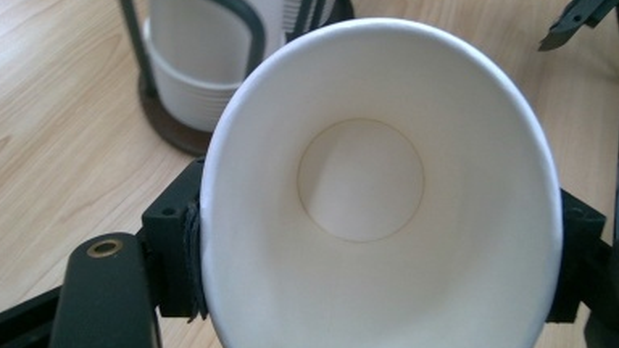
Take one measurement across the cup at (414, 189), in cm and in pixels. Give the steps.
True size ≈ 7.2 cm
Edges: (202, 191), (558, 189)
Size in the image = √((558 − 202)² + (191 − 189)²) = 356 px
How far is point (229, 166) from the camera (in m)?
0.08
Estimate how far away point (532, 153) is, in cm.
7.1
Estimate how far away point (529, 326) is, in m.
0.07
